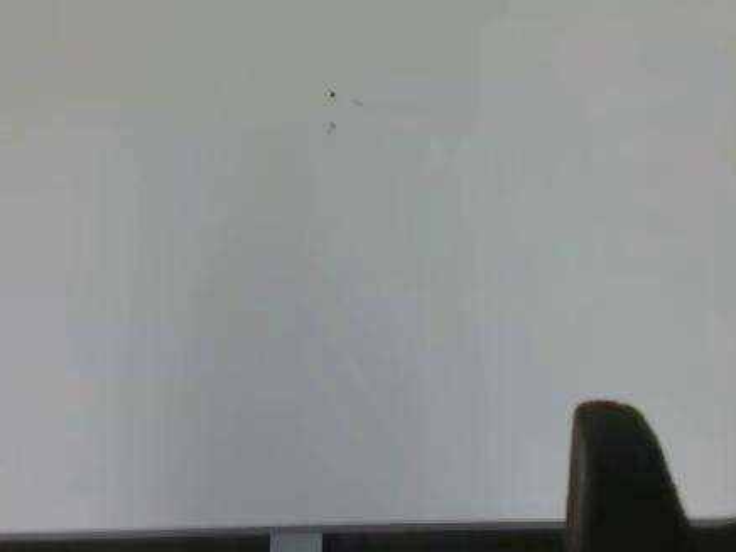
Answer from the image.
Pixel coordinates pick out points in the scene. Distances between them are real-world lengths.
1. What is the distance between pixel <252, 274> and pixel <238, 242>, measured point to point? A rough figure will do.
20 millimeters.
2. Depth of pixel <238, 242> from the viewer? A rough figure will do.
529 millimeters.
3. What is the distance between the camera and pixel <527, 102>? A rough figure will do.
555 millimeters.
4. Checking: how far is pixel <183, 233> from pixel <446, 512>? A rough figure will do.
194 millimeters.
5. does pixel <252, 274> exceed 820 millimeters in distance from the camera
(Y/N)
N.
